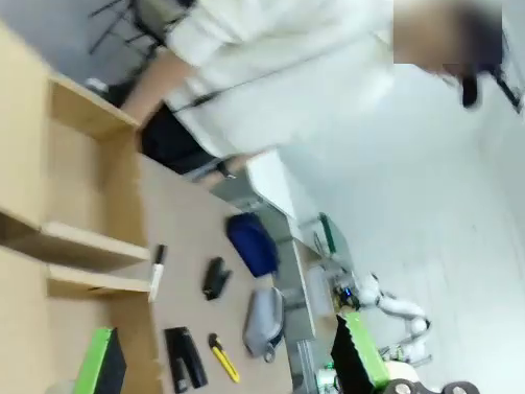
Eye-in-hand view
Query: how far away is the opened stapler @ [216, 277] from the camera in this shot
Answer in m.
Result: 0.859 m, roughly.
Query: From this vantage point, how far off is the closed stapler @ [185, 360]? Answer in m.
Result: Close to 0.664 m.
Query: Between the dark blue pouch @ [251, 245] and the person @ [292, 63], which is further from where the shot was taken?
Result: It would be the dark blue pouch.
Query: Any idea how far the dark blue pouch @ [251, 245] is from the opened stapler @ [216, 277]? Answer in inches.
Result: Close to 9.7 in.
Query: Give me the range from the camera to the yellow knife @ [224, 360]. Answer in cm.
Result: The depth is 81.7 cm.
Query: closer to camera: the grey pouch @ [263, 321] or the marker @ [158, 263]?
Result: The marker is closest.
